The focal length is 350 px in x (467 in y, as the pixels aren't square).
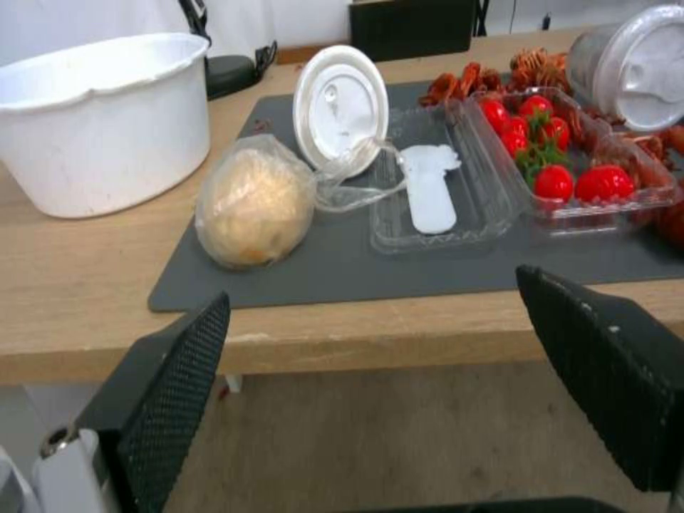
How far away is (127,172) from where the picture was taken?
1.084 feet

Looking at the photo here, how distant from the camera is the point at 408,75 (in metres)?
0.580

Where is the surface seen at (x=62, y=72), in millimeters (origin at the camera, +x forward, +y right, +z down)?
(418, -339, -173)

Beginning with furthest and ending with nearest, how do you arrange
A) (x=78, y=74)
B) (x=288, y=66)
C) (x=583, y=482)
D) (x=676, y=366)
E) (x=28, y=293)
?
(x=583, y=482) > (x=288, y=66) > (x=78, y=74) > (x=28, y=293) > (x=676, y=366)

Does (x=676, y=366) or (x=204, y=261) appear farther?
(x=204, y=261)

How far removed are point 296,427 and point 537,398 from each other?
2.339ft

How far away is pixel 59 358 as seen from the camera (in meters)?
0.231

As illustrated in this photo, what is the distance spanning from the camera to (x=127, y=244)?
1.009 feet

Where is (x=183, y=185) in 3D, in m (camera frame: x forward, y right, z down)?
(0.376, -0.171, -0.062)

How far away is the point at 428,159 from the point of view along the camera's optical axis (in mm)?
343

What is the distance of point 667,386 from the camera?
65mm

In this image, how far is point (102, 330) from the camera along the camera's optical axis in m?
0.238

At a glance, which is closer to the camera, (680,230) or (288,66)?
(680,230)

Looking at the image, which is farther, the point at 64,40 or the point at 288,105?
the point at 64,40

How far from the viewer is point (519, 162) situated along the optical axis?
30.4 centimetres

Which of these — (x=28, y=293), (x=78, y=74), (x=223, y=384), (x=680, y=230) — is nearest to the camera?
(x=680, y=230)

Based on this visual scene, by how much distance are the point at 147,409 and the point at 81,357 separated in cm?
20.6

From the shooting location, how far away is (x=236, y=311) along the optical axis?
0.776 ft

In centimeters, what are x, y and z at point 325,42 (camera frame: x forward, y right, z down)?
(71.5, -3.1, -34.0)

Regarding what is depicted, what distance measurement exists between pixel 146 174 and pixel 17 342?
0.153 metres

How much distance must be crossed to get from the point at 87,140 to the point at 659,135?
0.486 metres

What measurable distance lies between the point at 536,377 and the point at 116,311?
1.142 m

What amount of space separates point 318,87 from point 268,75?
0.417 m
